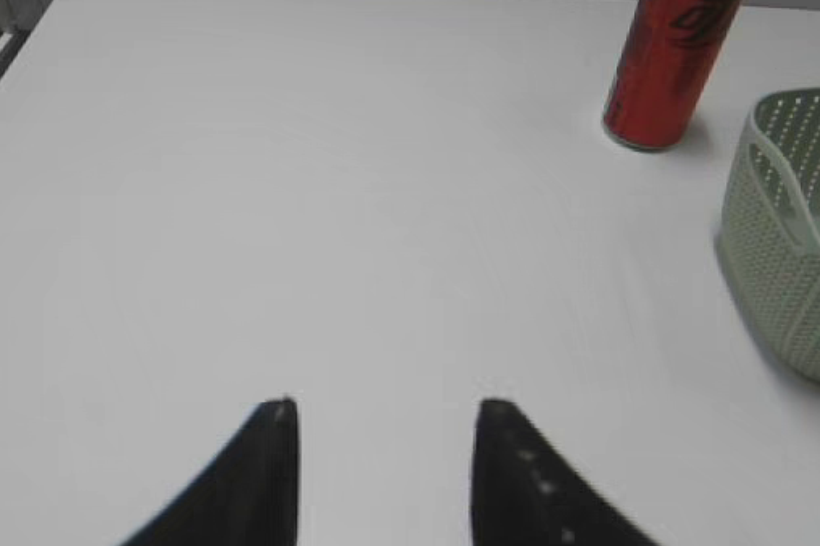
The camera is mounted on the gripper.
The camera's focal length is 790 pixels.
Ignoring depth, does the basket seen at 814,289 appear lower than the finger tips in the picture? no
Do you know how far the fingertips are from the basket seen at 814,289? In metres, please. about 0.349 m
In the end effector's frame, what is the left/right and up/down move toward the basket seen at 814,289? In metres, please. right 0.215 m; down 0.089 m
